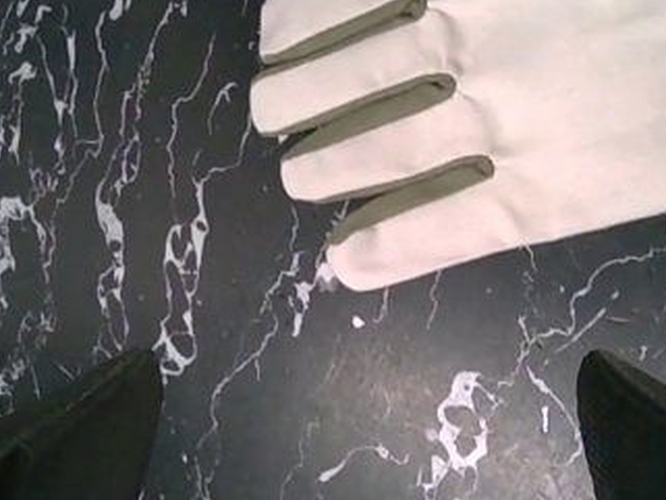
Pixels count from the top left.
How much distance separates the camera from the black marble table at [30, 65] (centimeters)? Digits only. 46.1
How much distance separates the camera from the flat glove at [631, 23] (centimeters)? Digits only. 27.1
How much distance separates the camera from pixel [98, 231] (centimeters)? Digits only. 44.3
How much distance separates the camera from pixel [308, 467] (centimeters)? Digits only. 38.1
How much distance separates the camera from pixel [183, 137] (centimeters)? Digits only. 40.4
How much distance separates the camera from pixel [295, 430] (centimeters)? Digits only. 38.3
